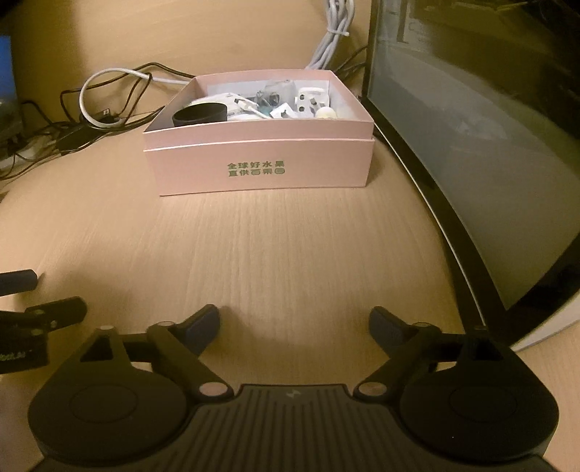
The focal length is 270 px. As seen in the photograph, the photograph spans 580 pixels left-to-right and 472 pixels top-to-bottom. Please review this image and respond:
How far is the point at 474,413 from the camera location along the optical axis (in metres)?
0.040

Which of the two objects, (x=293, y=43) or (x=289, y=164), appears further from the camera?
(x=293, y=43)

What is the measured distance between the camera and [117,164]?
0.946ft

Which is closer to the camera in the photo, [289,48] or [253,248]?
[253,248]

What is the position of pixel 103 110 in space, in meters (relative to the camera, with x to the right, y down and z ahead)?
(-0.329, -0.247, 0.354)

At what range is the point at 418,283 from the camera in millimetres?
183

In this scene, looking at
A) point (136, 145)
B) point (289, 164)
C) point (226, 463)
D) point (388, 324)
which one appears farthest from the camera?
point (136, 145)

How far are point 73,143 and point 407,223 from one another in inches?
19.82

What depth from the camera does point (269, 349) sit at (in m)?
0.156

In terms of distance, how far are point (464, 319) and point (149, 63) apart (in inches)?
20.42

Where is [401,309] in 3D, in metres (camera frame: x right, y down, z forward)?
(0.079, 0.041, 0.171)

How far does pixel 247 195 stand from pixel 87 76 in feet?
1.373

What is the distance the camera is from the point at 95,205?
0.789 feet

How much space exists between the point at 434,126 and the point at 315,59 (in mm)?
237

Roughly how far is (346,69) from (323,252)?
311 mm

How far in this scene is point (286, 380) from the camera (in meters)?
0.144

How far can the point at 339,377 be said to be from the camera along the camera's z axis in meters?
0.145

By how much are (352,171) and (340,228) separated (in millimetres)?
57

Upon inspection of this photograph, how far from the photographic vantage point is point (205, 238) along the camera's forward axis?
0.210 metres

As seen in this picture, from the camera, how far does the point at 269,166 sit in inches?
8.73

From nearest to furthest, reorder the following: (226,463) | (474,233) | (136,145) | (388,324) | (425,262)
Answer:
(226,463) < (388,324) < (474,233) < (425,262) < (136,145)

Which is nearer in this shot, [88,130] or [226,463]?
[226,463]

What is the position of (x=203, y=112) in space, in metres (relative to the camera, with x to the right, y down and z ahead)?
(-0.074, -0.121, 0.209)
